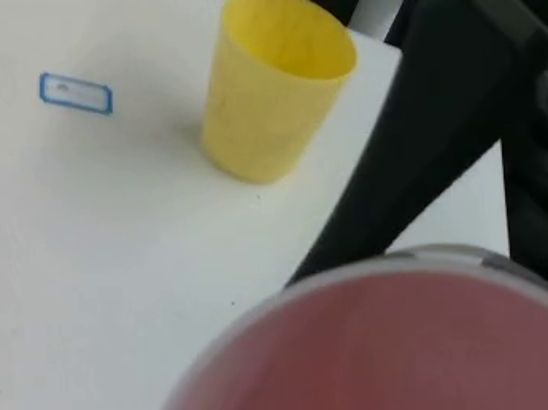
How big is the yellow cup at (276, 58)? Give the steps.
True size ≈ 10.1 cm
Endpoints: (216, 163), (309, 2)
Size in pixels = √((309 - 216)² + (163 - 2)²) = 186 px
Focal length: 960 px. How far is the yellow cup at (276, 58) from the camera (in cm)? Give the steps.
Depth = focal length · true size / size in pixels = 960 · 10.1 / 186 = 52.1 cm
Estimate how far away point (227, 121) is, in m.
0.521
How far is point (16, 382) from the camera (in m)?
0.401
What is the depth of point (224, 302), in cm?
47.7
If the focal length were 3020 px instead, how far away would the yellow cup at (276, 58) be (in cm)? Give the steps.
Depth = focal length · true size / size in pixels = 3020 · 10.1 / 186 = 164.0 cm
